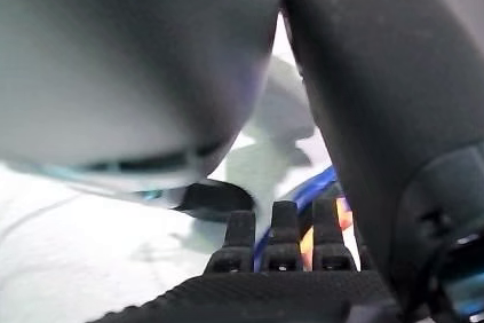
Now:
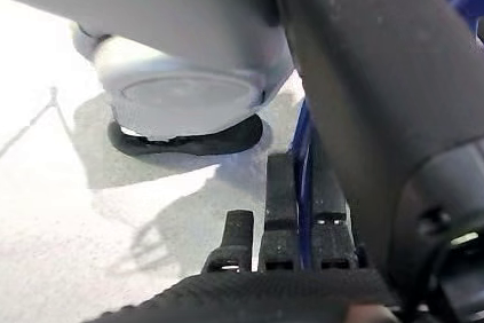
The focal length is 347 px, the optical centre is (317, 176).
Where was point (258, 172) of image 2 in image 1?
hidden
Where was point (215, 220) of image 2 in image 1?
hidden
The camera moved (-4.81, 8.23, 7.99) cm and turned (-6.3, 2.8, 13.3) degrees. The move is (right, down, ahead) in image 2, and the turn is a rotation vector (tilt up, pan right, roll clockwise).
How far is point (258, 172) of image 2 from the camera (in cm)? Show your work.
In image 1: hidden, so can't triangulate
Depth by eye ~ 47.4 cm
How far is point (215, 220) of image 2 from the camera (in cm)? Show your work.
In image 1: hidden, so can't triangulate
Depth by eye ~ 45.5 cm
